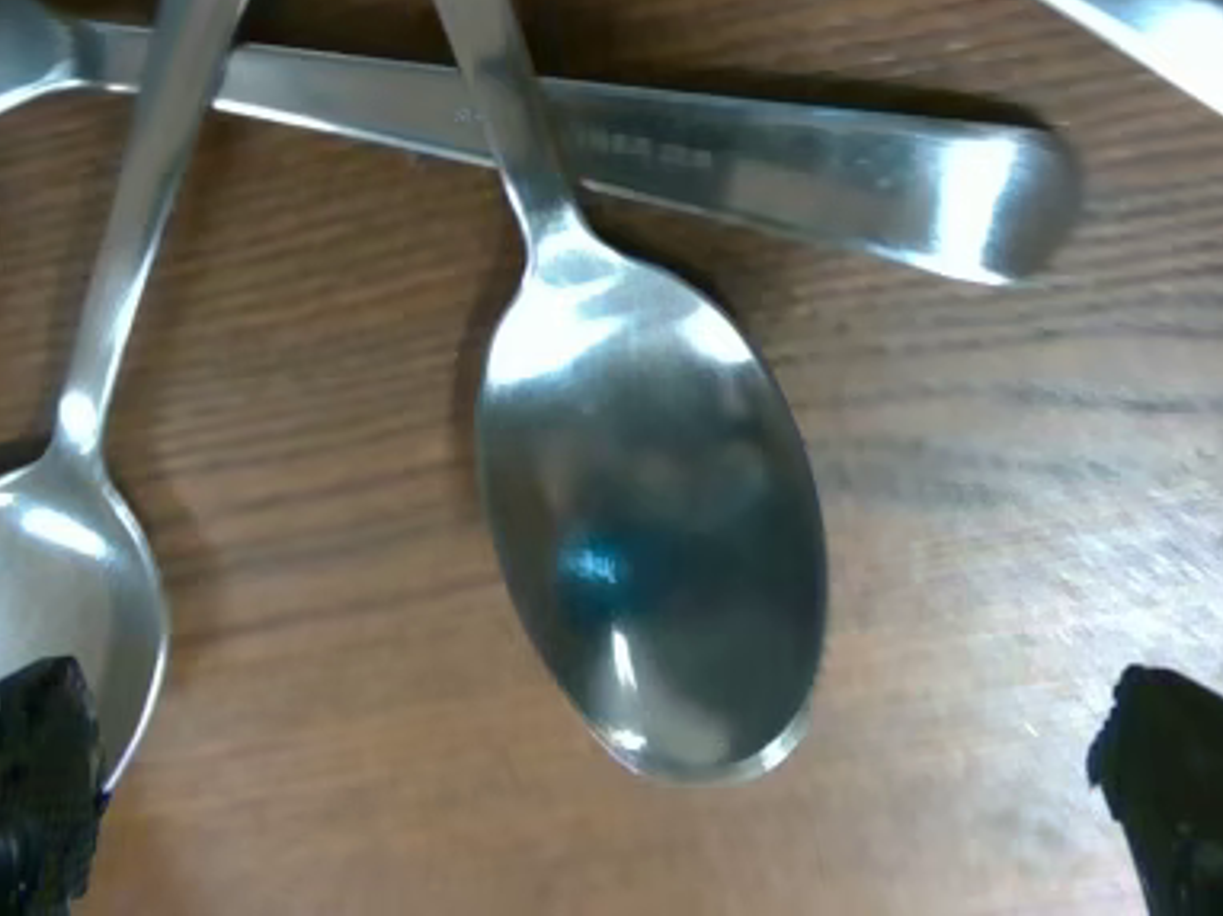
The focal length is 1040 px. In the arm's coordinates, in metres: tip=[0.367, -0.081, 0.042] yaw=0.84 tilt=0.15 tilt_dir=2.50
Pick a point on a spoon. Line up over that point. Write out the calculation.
Spoon: pixel (648, 485)
Where the gripper would land: (603, 540)
Offset right in the image: about 0.005 m
Offset up in the image: about 0.006 m
Image right, in the arm's axes = (cos(yaw), sin(yaw)) = (cos(0.84), sin(0.84)) = (0.667, 0.745)
Image up, in the arm's axes = (-sin(yaw), cos(yaw)) = (-0.745, 0.667)
Move = offset right * image right + offset up * image up = 0.005 * (0.667, 0.745) + 0.006 * (-0.745, 0.667) = (-0.001, 0.008) m
Target = tip + move = (0.367, -0.081) + (-0.001, 0.008) = (0.366, -0.073) m
Length of the move = sqrt((-0.001)^2 + 0.008^2) = 0.008 m
Lined up before moving (within 0.02 m)? 0.008 < 0.02, so yes
